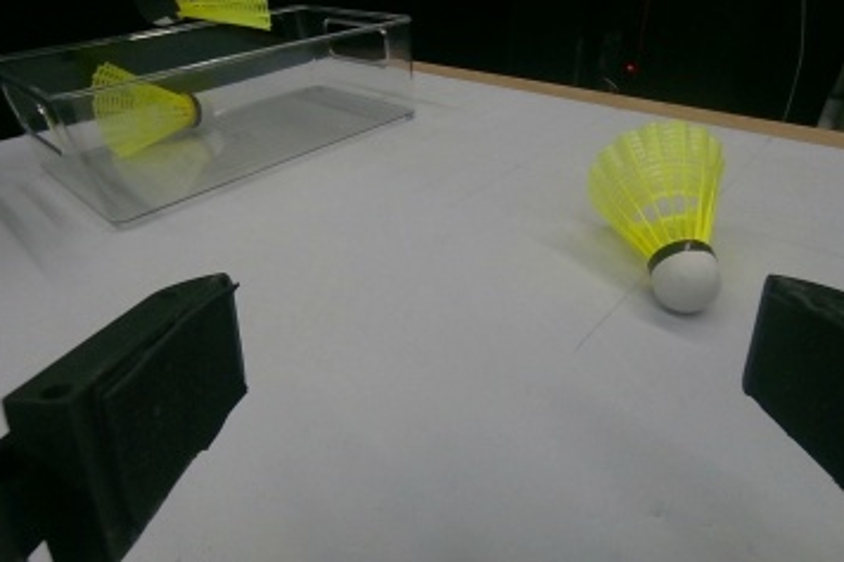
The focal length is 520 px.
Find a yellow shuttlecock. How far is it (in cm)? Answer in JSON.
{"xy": [145, 112], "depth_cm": 28.1}
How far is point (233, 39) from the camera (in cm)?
43.2
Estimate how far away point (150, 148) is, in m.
0.292
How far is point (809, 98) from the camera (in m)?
1.338
